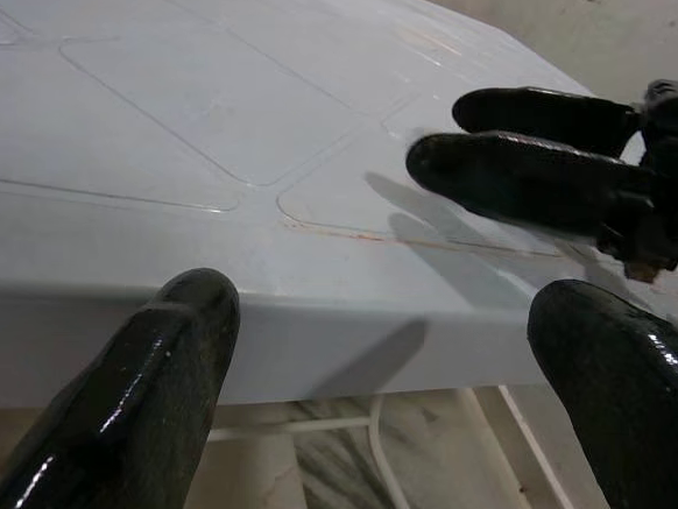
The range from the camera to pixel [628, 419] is 69 millimeters.
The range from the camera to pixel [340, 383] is 136 millimeters.
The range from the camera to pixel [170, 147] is 152 millimeters.
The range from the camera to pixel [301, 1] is 432 millimeters.
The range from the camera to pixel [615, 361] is 73 millimeters.
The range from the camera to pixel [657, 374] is 64 millimeters.
